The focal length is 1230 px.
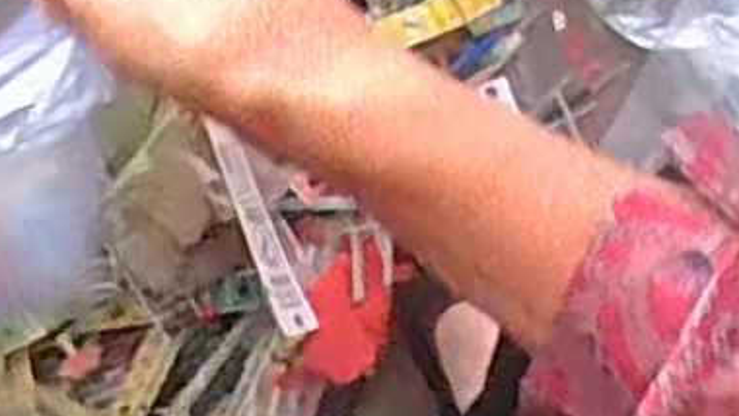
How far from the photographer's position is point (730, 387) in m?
0.265

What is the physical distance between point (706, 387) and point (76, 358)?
0.543m

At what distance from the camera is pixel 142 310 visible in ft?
2.443

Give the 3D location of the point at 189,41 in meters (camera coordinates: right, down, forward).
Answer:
(-0.042, -0.038, 0.285)

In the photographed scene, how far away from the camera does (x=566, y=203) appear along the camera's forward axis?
0.905 feet

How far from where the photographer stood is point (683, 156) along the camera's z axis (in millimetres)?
277

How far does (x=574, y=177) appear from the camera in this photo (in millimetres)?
279

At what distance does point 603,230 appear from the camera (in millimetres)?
272

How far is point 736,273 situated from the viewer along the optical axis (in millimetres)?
268

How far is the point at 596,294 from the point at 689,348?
2.3cm

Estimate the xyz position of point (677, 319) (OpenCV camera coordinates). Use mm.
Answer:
(68, 25, 269)

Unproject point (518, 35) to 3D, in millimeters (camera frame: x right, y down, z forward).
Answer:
(99, -115, 820)

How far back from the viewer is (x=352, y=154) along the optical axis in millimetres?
282

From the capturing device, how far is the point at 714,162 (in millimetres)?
277

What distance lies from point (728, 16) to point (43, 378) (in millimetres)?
487
